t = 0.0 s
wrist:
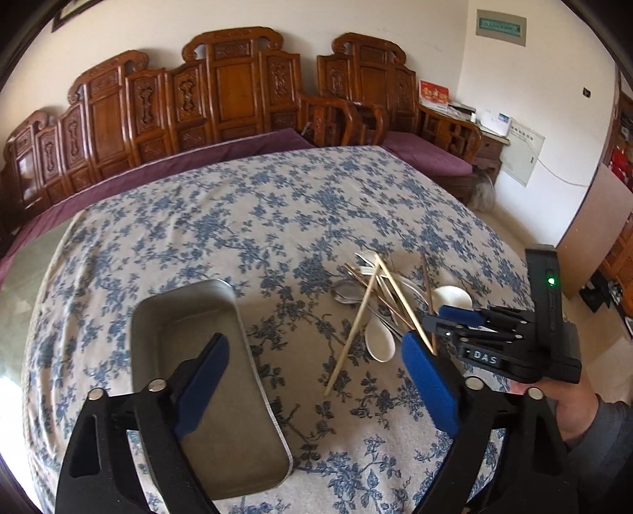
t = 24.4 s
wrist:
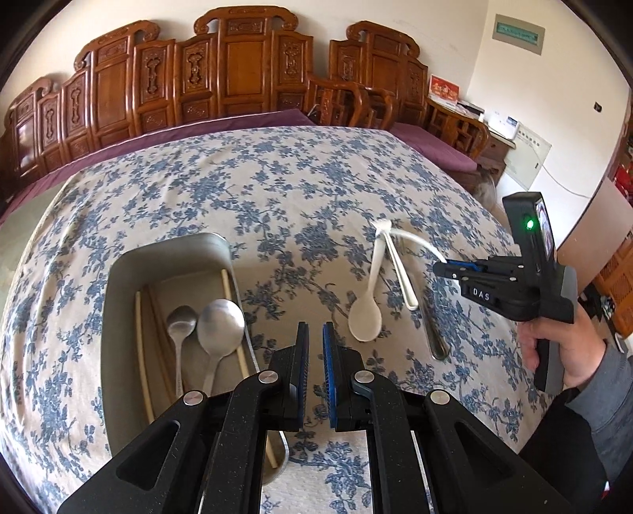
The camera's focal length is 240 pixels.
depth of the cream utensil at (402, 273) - 26.8 centimeters
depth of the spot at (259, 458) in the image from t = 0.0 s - 16.9 centimeters
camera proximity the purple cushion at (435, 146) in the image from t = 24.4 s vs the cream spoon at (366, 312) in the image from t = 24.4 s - the cream spoon
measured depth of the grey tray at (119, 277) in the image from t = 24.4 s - 17.4 centimeters
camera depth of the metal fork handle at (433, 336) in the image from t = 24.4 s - 22.7 centimeters
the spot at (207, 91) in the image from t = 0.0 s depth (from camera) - 87.2 centimeters
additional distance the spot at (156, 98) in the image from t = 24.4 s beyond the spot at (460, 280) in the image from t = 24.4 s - 53.4 centimeters
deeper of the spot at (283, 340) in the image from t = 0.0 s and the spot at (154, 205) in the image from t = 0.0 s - the spot at (154, 205) in the image from t = 0.0 s
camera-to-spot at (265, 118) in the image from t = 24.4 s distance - 94.2 centimeters
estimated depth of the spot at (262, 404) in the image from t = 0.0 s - 20.7 centimeters
